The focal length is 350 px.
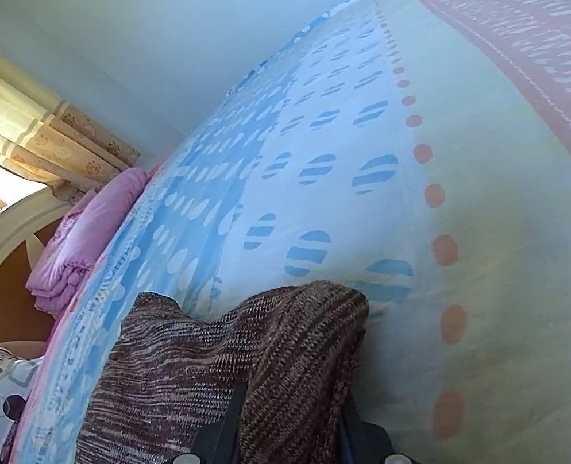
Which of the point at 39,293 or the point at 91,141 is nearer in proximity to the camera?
the point at 39,293

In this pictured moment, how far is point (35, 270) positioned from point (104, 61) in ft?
5.172

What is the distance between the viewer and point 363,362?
11.7 cm

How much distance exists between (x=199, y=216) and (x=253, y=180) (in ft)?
0.317

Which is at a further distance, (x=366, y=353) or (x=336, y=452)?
(x=366, y=353)

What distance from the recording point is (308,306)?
0.351ft

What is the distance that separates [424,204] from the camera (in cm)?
14.7

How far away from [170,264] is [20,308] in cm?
126.4

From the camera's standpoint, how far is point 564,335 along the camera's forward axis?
7.2 centimetres

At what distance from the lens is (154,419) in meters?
0.132

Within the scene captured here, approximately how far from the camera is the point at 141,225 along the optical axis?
0.672 m

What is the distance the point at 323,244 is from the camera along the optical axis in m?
0.179

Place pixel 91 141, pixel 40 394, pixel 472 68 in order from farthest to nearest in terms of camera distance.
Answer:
pixel 91 141
pixel 40 394
pixel 472 68

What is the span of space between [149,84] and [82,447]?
7.855 ft

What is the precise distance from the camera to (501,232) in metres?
0.110

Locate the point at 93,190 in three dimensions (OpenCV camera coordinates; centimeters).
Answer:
(-88.7, -23.0, 147.7)

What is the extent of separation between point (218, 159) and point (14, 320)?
1222 millimetres

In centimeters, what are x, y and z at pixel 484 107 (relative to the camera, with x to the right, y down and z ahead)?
(10.3, -7.2, 15.9)

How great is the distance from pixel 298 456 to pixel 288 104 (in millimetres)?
408

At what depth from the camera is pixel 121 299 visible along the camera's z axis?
465 mm

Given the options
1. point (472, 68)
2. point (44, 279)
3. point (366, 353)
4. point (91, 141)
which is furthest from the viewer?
point (91, 141)

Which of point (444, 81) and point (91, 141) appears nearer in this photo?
point (444, 81)

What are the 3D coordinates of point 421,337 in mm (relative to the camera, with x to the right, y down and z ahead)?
(46, 34, 108)
